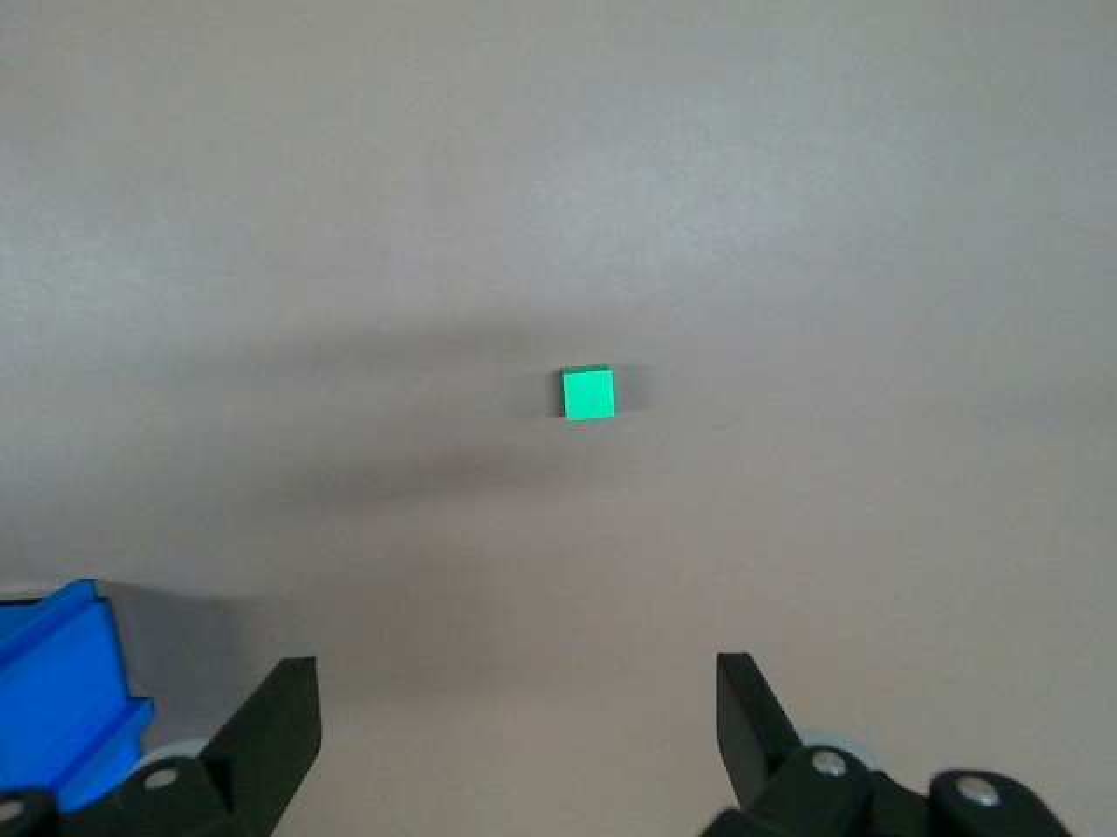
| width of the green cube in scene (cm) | 4 |
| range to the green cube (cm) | 50 |
